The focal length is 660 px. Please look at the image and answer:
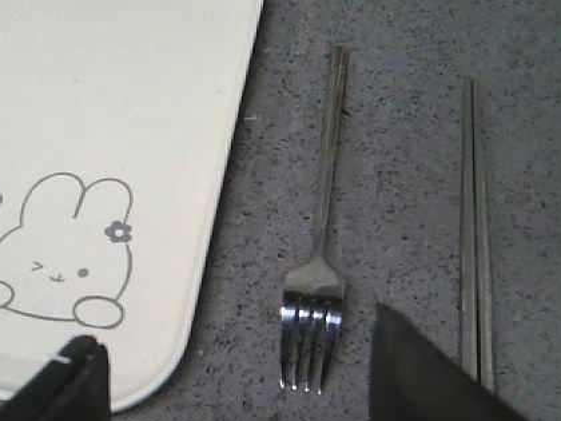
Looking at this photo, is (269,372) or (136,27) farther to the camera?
(136,27)

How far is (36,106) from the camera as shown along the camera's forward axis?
0.316 m

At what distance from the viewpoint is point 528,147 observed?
1.066ft

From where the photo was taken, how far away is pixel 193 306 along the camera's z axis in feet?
0.835

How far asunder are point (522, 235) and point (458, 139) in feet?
0.184

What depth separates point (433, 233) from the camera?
295mm

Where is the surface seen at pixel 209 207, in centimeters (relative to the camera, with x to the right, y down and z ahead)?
(-3.1, -0.1, 27.9)

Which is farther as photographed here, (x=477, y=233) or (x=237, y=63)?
(x=237, y=63)

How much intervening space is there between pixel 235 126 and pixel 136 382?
134 mm

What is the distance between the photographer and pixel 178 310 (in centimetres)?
26.3

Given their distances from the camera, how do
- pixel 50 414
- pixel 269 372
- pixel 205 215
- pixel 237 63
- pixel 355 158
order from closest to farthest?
pixel 50 414
pixel 269 372
pixel 205 215
pixel 355 158
pixel 237 63

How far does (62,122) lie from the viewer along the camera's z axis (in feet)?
1.022

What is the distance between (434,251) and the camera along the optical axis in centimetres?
29.0

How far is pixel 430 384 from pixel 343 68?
27.0 centimetres

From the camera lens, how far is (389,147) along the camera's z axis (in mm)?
319

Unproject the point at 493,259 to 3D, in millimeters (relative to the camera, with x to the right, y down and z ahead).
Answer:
(90, 21, 290)

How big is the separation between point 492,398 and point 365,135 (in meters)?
0.241

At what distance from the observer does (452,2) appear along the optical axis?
1.241 ft

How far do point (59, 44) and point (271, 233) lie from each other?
157 mm

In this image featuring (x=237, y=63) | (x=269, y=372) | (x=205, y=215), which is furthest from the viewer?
(x=237, y=63)

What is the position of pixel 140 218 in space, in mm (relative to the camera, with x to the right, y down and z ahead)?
(-61, 4, 286)

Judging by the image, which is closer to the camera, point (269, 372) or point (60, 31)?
point (269, 372)

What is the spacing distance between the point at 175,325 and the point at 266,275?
44 mm
